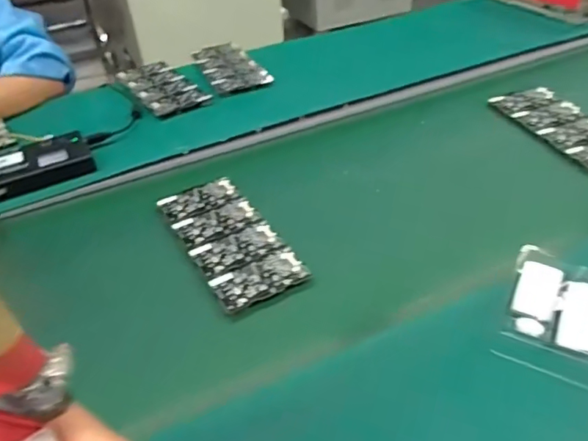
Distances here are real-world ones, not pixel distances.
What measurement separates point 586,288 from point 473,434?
0.181 m

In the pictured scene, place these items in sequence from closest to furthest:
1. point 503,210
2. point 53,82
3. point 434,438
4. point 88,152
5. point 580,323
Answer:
1. point 580,323
2. point 434,438
3. point 503,210
4. point 88,152
5. point 53,82

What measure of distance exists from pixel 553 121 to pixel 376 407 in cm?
52.5

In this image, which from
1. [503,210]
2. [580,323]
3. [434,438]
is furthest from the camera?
[503,210]

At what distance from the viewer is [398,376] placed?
1.684ft

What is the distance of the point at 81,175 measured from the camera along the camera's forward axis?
28.39 inches

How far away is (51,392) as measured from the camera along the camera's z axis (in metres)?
0.196

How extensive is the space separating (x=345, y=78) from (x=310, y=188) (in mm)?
383

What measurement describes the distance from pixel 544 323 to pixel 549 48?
2.296 ft

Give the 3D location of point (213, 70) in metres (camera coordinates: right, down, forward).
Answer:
(-0.153, -0.282, 0.980)

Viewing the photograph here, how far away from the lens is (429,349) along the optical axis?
51.7 centimetres

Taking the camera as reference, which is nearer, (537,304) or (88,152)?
(537,304)

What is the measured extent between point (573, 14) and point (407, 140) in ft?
1.885

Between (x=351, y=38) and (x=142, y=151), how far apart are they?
53.7cm

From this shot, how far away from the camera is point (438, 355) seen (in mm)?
516

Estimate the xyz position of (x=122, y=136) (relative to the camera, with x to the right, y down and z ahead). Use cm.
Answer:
(-26.5, -13.0, 79.6)

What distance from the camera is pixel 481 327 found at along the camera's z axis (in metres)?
0.514

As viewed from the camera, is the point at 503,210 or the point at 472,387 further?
the point at 503,210

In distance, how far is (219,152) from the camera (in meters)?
0.748

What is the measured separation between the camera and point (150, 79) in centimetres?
95.7

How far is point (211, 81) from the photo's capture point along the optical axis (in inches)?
37.48

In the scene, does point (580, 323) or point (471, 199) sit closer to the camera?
point (580, 323)

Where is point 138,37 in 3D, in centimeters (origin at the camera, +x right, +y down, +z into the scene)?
(-73.3, -86.2, 244.5)
